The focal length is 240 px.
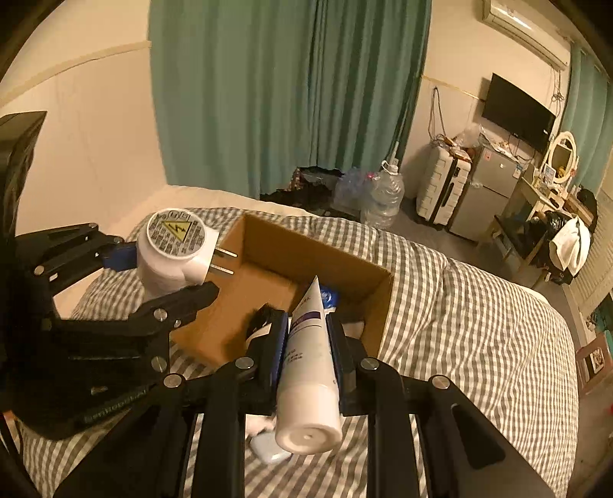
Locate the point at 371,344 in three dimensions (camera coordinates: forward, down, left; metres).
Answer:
(0.279, 0.093, -0.081)

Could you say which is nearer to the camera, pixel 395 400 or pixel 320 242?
pixel 395 400

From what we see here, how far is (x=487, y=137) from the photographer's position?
4.078ft

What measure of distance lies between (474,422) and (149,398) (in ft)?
0.34

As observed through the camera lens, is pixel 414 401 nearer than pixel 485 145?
Yes

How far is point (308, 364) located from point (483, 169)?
1974mm

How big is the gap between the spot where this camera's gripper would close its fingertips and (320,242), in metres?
0.20

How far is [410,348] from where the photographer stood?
36.0 centimetres

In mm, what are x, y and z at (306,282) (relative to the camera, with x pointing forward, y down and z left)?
(390, 21, 0)

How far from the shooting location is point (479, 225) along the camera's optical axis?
5.421ft

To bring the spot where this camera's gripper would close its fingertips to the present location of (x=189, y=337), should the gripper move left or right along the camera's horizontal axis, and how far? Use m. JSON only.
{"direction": "left", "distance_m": 0.155}

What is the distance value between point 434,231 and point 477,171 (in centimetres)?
66.0

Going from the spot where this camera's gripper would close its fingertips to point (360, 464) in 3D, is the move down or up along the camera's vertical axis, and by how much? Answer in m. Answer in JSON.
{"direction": "down", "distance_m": 0.229}

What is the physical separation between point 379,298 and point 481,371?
10.09 inches

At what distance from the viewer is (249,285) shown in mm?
380

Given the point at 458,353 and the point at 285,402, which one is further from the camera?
the point at 458,353

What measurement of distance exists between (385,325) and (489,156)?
180.8 cm

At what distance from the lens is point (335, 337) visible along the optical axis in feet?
0.32

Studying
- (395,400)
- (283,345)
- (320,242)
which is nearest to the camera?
(395,400)

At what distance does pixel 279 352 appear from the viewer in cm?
9.0

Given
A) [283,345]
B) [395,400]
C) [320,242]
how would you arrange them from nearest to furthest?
[395,400]
[283,345]
[320,242]

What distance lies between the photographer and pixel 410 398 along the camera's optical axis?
0.07 metres

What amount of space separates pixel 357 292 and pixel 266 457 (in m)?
0.28

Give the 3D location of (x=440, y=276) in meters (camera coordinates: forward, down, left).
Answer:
(0.433, 0.015, -0.274)

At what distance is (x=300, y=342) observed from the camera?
0.09 metres

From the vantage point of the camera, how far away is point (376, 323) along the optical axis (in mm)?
299

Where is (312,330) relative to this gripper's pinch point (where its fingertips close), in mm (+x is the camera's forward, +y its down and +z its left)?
(-27, -10, -2)
